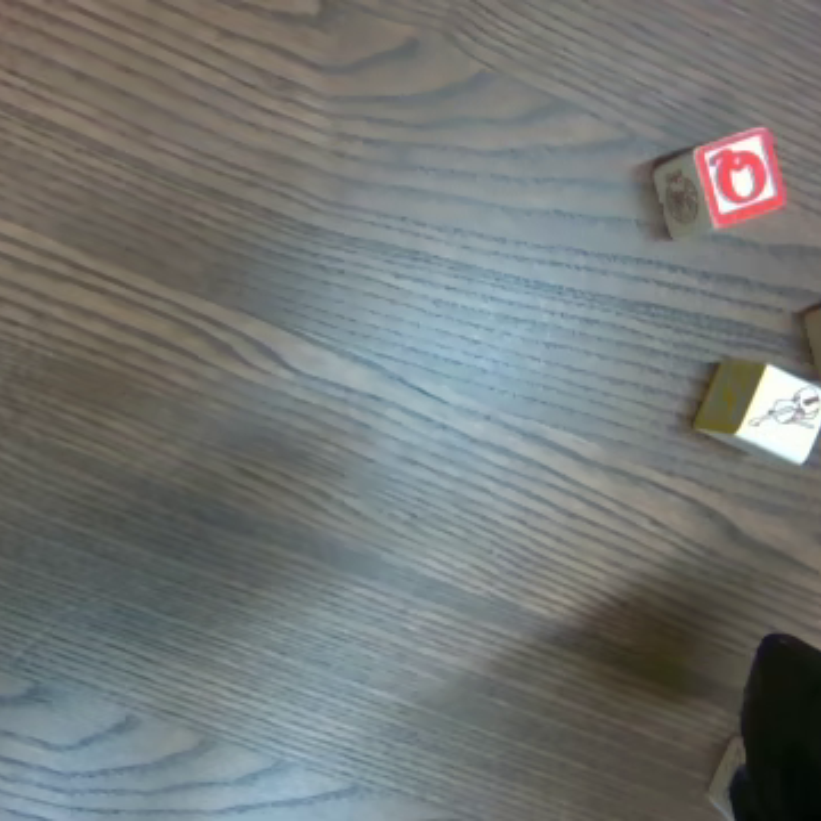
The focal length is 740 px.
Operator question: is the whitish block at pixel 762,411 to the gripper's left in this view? No.
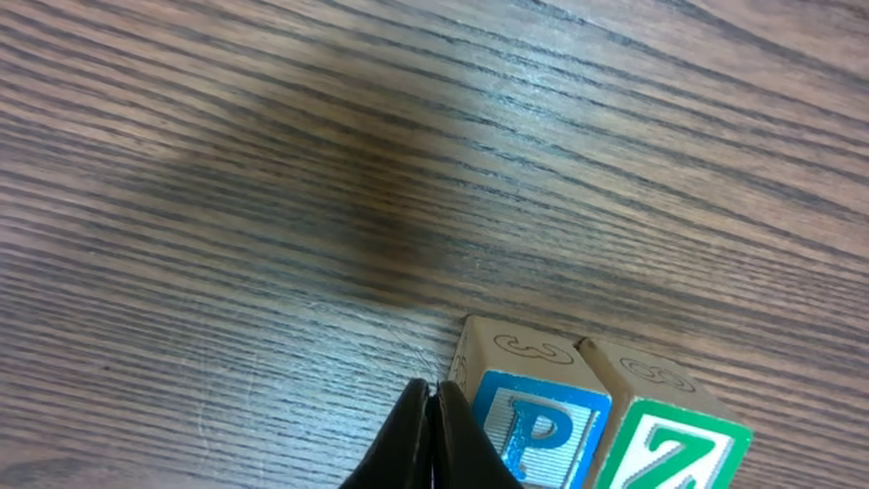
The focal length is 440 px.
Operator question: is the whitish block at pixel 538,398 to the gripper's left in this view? No.
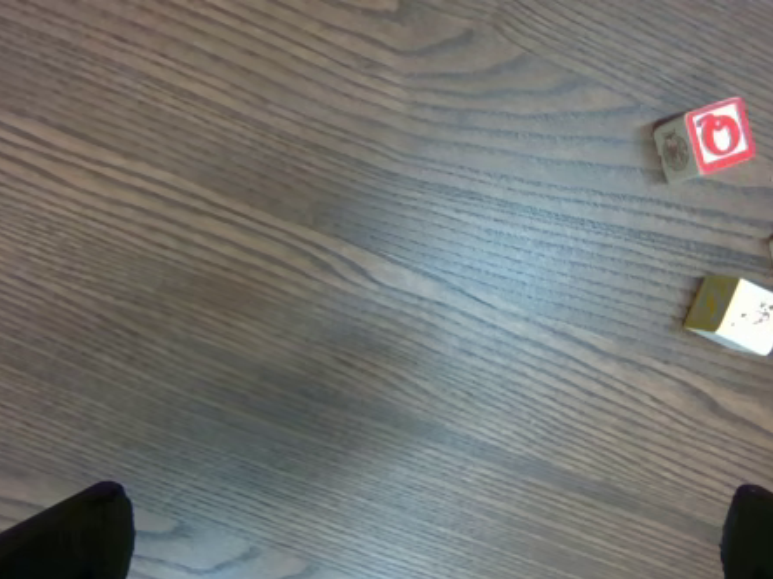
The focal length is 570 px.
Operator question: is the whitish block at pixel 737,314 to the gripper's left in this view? No.
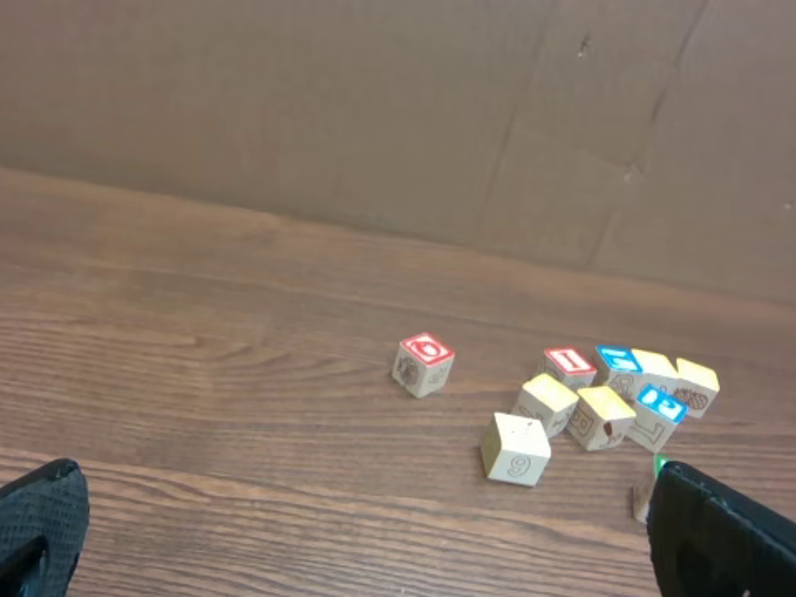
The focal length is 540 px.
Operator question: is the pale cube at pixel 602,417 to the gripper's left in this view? No.
